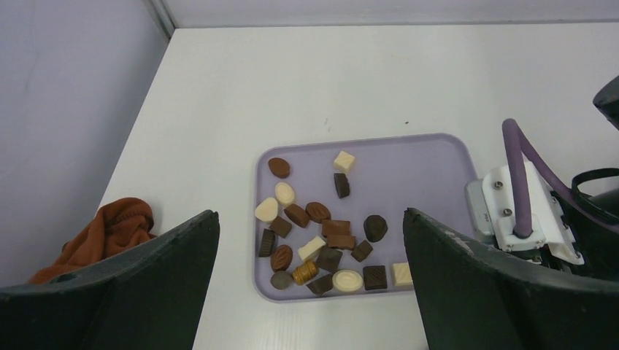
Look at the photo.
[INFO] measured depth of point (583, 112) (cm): 48.1
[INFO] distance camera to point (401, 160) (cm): 45.9
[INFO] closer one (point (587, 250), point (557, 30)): point (587, 250)
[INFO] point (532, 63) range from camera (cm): 53.8
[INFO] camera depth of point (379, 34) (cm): 60.1
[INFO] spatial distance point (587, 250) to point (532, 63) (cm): 45.1
